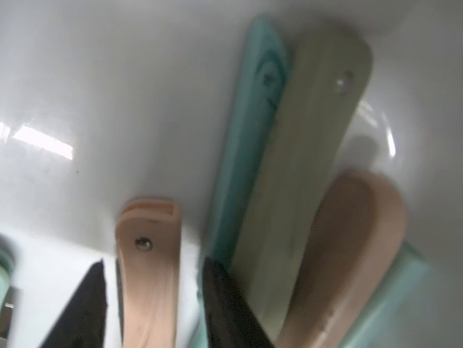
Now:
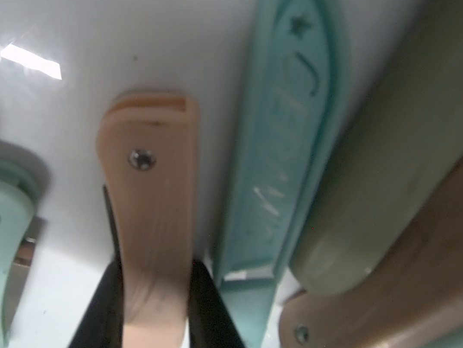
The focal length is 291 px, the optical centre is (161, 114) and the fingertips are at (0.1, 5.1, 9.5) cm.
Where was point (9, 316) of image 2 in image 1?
out of view
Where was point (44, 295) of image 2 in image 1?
out of view
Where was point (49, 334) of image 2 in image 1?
out of view
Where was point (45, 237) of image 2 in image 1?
[19, 303]
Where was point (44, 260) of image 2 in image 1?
[19, 323]
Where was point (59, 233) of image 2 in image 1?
[30, 299]
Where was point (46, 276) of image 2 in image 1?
[22, 338]
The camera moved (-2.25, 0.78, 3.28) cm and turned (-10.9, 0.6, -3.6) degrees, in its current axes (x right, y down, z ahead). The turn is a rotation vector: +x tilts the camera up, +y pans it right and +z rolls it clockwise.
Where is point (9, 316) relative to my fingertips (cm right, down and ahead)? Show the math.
Same point in image 1: out of view, so can't triangulate
Depth by eye ≈ 9.4 cm
Right of the camera ≈ -4.9 cm
Down from the camera ≈ 6.1 cm
Offset = (right, down, depth) − fingertips = (-4.9, 6.1, 9.4) − (0.1, 5.1, 9.5) = (-5.0, 1.0, -0.1) cm
Would closing now pinch that exact spot? maybe
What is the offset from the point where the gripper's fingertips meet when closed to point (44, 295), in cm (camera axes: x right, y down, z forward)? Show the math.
Same point in image 1: out of view, so can't triangulate
Depth by eye ≈ 9.2 cm
Right of the camera ≈ -3.7 cm
Down from the camera ≈ 5.3 cm
Offset = (right, down, depth) − fingertips = (-3.7, 5.3, 9.2) − (0.1, 5.1, 9.5) = (-3.8, 0.2, -0.3) cm
Would closing now pinch that exact spot? maybe
